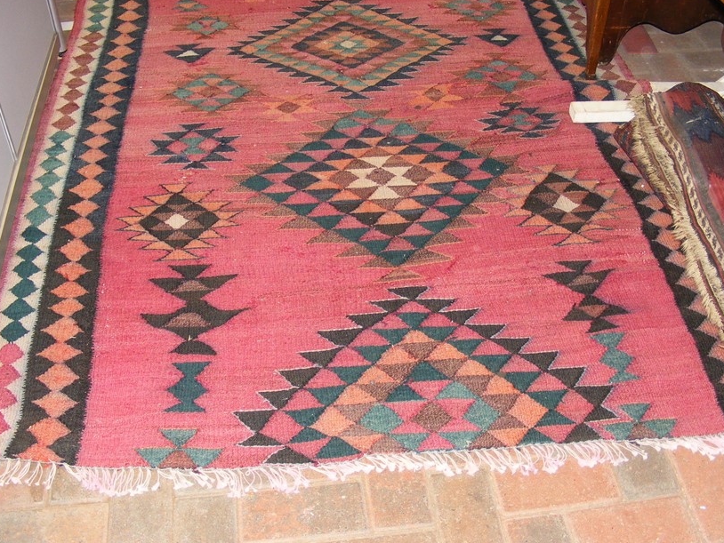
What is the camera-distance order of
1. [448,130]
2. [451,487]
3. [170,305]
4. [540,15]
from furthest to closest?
[540,15] > [448,130] > [170,305] > [451,487]

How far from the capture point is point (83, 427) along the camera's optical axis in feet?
5.80

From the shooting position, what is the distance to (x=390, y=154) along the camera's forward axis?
2.51m

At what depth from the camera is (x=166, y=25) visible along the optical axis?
124 inches

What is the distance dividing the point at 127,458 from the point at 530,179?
1443 millimetres

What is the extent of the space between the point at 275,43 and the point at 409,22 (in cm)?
57

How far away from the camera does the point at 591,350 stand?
1918 mm

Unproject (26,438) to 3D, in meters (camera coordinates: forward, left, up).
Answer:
(1.75, 0.77, -0.38)

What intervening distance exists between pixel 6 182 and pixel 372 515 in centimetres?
141

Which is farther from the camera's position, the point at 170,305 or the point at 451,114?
the point at 451,114

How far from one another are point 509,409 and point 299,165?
1.09m

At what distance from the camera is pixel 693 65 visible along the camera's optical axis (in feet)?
9.68

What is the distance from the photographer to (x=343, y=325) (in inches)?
77.9

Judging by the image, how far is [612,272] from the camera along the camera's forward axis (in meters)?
2.11

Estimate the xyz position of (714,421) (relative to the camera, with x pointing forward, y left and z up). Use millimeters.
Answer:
(1795, -826, -352)

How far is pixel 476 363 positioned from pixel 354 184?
78 cm

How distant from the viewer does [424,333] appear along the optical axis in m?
1.96

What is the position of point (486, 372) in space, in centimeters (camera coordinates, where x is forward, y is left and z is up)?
(187, -31, -25)

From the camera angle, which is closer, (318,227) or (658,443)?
(658,443)

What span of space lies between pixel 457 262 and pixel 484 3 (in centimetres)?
161

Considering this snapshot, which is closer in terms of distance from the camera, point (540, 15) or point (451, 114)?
point (451, 114)

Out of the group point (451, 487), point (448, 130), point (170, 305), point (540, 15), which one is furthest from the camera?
point (540, 15)

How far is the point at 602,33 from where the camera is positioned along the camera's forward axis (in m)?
2.71
